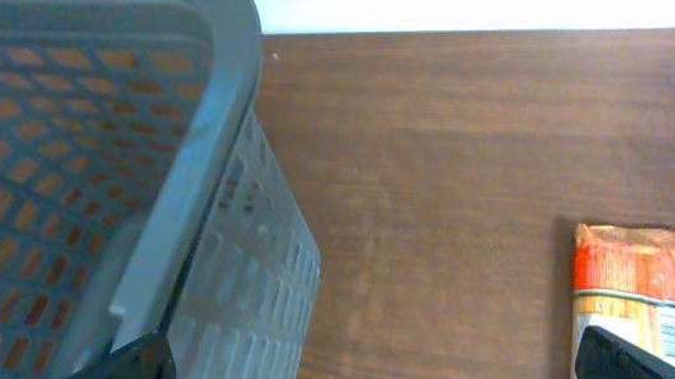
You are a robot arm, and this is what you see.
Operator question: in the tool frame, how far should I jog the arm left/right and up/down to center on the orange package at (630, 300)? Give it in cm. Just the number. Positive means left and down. -20.2, 13.8
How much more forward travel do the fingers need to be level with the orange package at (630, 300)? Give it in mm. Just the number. 190
